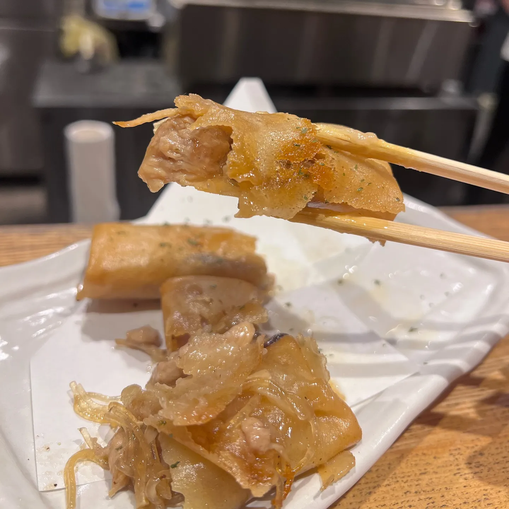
How long is it, the crispy fried wrapper seen at (261, 161)?
A: 4.8 centimeters
B: 8.5 centimeters
Answer: B: 8.5 centimeters
Let's figure out how wide the crispy fried wrapper seen at (261, 161) is.
A: 1.5 centimeters
B: 3.0 centimeters
Answer: B: 3.0 centimeters
the depth at the crispy fried wrapper seen at (261, 161)?
A: 39.3 centimeters
B: 19.7 centimeters
Answer: B: 19.7 centimeters
